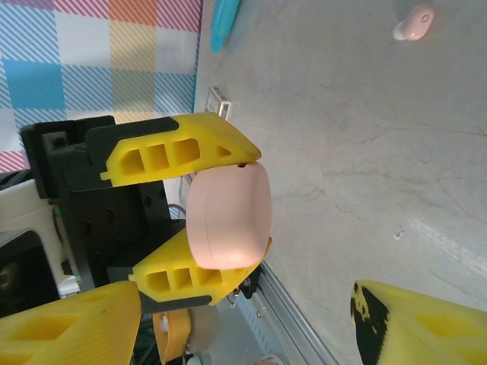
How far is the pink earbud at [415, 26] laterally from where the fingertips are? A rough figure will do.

11 cm right.

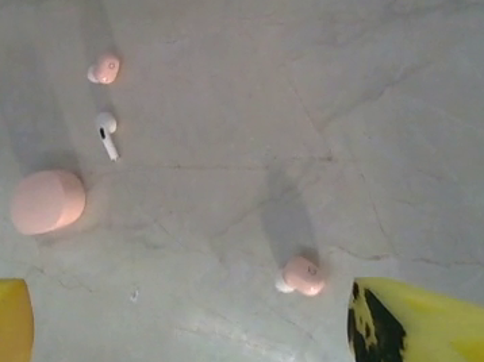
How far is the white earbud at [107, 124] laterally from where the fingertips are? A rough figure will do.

5 cm left.

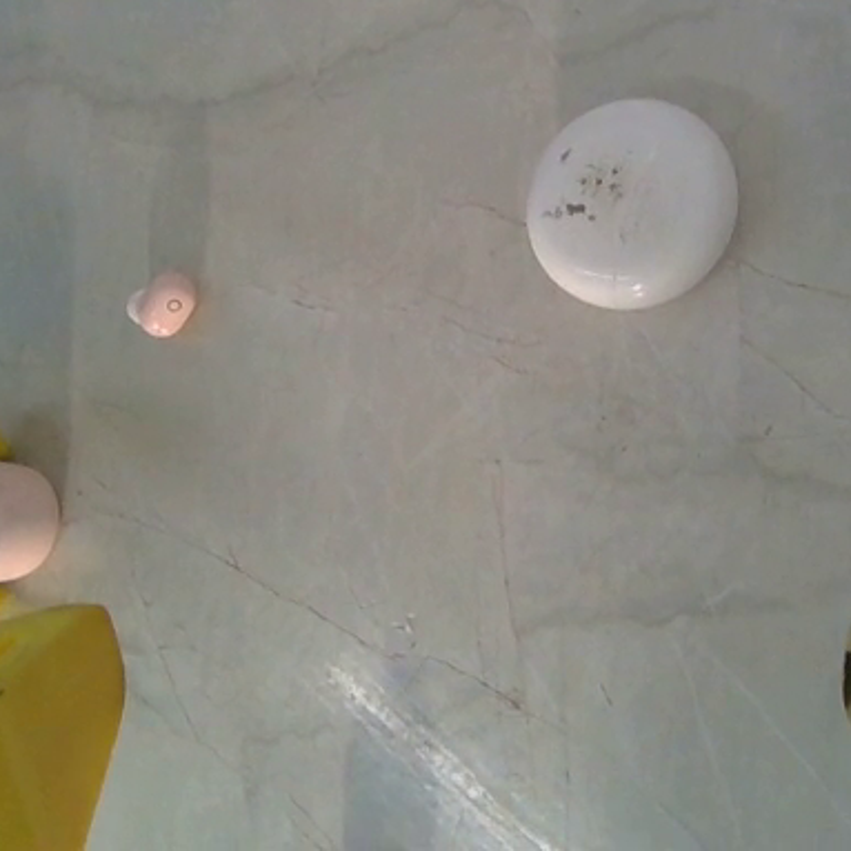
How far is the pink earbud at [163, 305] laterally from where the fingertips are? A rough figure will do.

10 cm left.

